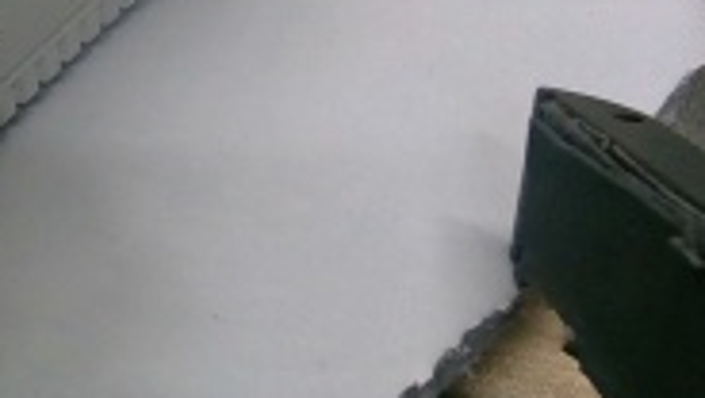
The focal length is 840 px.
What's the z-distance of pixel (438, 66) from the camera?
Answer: I'd say 5.2 in.
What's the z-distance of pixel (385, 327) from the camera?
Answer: I'd say 4.1 in.
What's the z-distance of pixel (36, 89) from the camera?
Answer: I'd say 4.3 in.
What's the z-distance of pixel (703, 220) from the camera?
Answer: I'd say 2.9 in.
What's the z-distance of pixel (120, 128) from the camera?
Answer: I'd say 4.5 in.
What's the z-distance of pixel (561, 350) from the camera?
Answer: I'd say 4.6 in.
